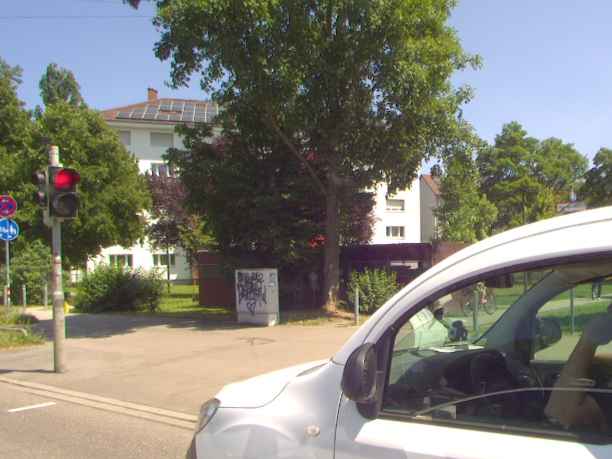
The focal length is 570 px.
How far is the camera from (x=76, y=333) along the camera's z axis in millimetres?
13909

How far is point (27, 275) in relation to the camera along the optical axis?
27.5 meters

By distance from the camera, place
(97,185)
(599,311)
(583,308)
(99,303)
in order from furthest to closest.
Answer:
1. (97,185)
2. (99,303)
3. (599,311)
4. (583,308)

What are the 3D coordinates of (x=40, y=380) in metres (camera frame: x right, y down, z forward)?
(-3.77, 2.12, 8.76)

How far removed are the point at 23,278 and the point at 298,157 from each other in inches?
674

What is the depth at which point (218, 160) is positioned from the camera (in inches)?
694

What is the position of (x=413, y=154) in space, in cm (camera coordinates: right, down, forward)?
(314, -207, 1621)

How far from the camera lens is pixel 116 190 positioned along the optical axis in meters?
31.8

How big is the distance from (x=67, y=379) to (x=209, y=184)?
8.34m

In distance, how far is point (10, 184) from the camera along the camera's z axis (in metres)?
34.9

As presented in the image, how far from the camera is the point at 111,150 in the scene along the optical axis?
3183 cm

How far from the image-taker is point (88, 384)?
825cm

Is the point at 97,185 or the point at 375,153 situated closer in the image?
the point at 375,153

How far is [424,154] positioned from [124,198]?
19301mm

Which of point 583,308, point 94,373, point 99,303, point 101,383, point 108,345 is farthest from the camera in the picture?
point 99,303

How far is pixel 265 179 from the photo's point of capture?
1637 centimetres

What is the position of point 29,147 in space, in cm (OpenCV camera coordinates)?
(-1428, -405, 3298)

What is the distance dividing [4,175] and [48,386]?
29.9 meters

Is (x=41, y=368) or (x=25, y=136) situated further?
(x=25, y=136)

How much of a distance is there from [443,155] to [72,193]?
1250cm

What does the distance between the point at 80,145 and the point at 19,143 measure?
1020 centimetres

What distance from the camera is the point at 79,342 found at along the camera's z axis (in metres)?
12.4

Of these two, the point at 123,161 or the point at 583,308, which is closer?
the point at 583,308
